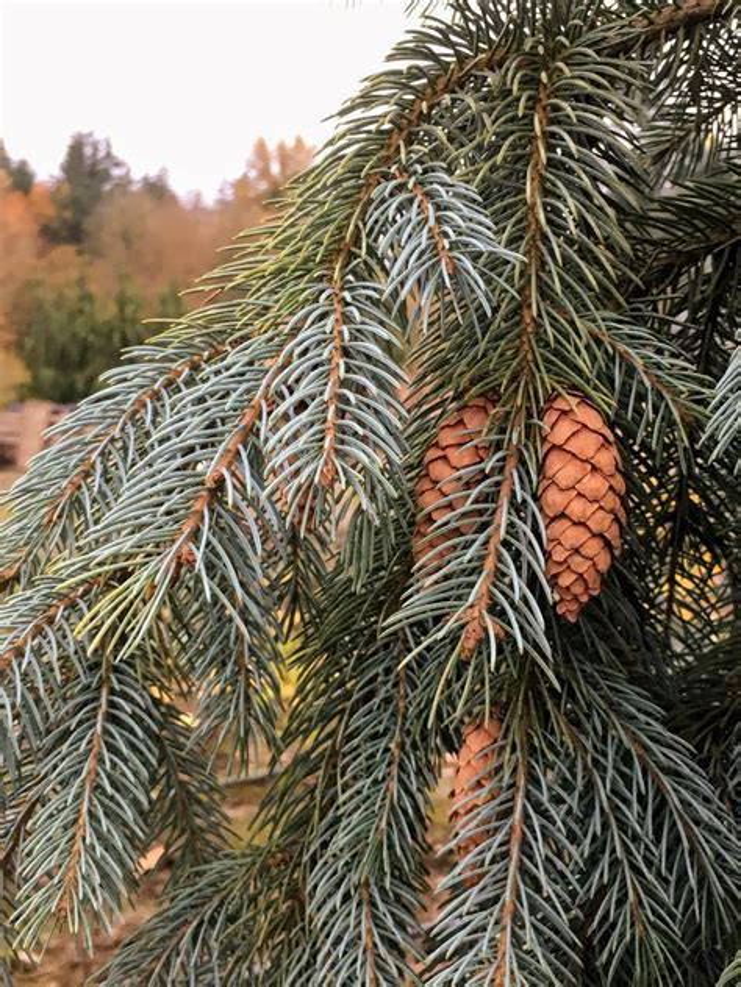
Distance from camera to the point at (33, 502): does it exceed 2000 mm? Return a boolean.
False
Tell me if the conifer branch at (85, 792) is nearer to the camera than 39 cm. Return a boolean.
False
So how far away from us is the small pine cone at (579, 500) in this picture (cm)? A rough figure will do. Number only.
52
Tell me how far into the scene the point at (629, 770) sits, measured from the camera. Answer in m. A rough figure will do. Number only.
0.59
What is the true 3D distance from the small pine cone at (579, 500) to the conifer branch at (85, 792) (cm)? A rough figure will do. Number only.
20
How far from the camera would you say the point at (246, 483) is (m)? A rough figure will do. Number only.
0.51
